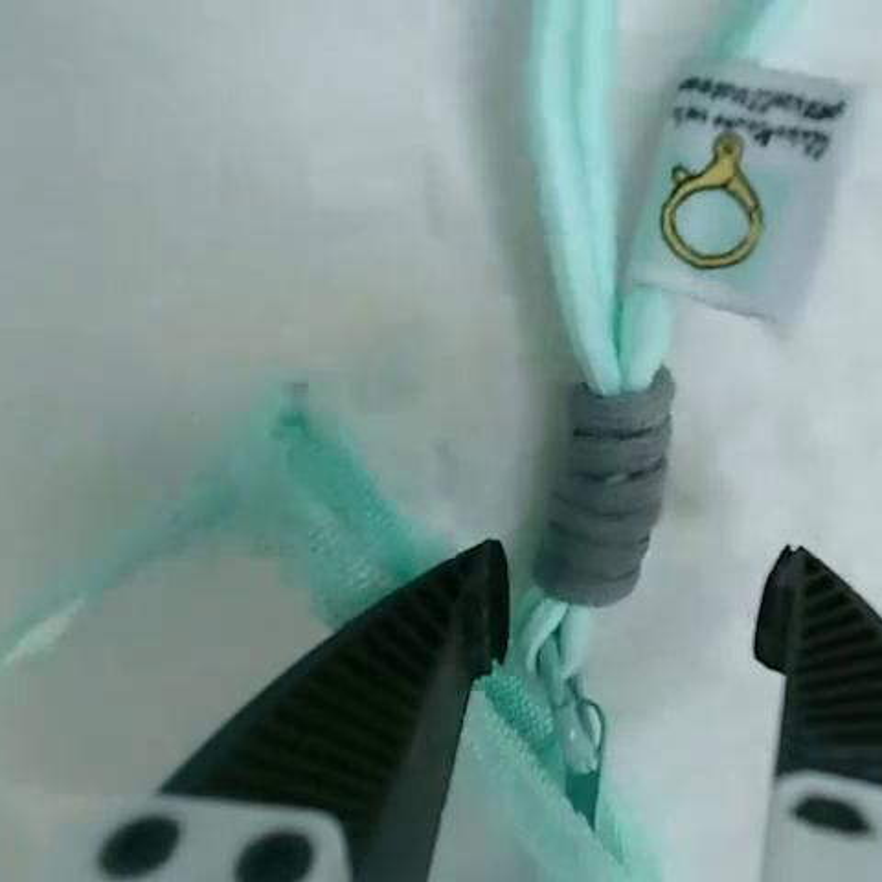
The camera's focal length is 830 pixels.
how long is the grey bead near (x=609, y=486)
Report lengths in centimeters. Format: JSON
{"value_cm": 3.9}
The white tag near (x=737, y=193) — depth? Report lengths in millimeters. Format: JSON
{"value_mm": 128}
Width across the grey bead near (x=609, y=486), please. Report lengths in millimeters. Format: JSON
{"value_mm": 18}
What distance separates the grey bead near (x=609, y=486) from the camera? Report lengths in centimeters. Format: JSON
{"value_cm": 14.2}
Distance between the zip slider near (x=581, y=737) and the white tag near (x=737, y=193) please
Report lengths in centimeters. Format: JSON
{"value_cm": 10.3}
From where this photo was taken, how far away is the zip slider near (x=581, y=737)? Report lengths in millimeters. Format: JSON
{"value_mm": 160}
